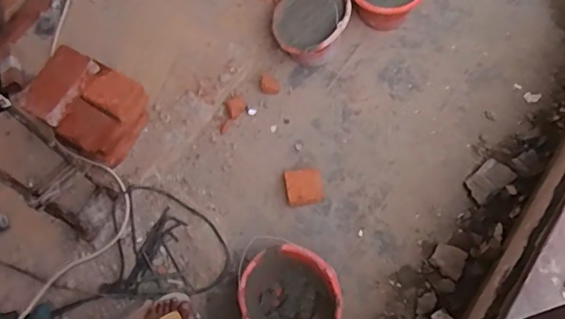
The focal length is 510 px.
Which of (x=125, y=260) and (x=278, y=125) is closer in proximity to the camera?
(x=125, y=260)

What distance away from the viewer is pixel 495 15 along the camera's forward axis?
1.704 meters

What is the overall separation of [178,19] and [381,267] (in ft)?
3.589

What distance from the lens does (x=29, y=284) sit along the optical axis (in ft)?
4.655

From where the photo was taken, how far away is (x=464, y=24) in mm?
1692

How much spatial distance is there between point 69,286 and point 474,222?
1124 mm

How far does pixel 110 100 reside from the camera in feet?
4.289

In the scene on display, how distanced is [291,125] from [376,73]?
0.331 metres

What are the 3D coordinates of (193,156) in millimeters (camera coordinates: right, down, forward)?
(-277, -9, 1585)

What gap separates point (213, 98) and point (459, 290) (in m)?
0.911

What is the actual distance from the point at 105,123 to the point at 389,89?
866 mm

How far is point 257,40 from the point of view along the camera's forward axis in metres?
1.721

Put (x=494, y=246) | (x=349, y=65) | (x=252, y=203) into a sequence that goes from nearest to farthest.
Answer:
(x=494, y=246)
(x=252, y=203)
(x=349, y=65)

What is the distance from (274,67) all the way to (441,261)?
31.61 inches

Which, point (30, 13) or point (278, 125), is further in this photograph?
point (30, 13)

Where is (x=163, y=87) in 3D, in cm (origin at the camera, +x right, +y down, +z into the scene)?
(-37.9, -23.0, 162.2)

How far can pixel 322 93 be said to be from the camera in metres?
1.628

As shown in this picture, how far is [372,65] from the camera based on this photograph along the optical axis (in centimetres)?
170.1

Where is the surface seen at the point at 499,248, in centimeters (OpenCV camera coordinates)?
(57.3, 23.4, 133.8)

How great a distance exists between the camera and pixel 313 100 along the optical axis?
5.313 feet

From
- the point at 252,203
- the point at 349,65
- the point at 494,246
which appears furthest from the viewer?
the point at 349,65

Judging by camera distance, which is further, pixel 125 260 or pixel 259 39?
pixel 259 39

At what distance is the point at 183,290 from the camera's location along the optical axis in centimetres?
141.5
